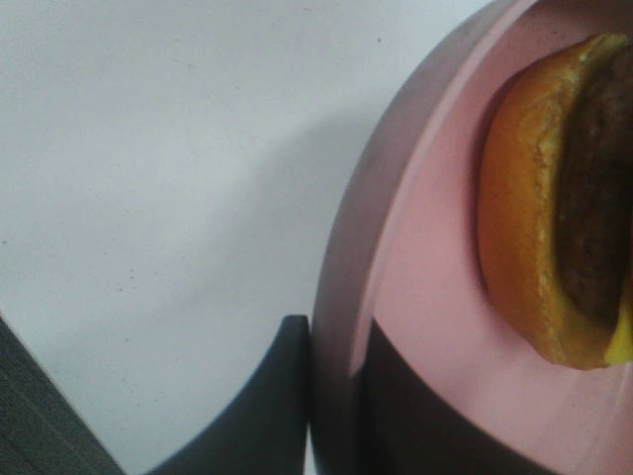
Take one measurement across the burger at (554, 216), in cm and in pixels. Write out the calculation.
Physical size ≈ 8.9 cm
Edges: (554, 53), (554, 362)
Apparent size = 362 - 53 = 309 px
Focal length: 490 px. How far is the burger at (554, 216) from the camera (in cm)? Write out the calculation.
Depth = focal length · physical size / apparent size = 490 · 8.9 / 309 = 14.1 cm
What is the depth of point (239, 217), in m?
0.241
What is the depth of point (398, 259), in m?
0.134
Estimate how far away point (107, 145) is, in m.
0.198
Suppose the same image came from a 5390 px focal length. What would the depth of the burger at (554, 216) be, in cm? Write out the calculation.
Depth = focal length · physical size / apparent size = 5390 · 8.9 / 309 = 155.2 cm
